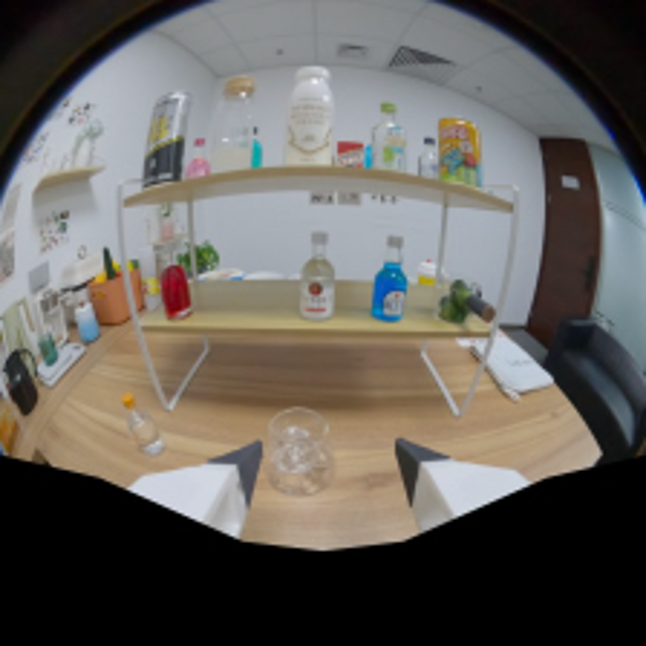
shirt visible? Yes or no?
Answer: No
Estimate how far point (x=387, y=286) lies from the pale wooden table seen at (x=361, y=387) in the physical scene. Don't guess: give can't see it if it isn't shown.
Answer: Roughly 216 millimetres
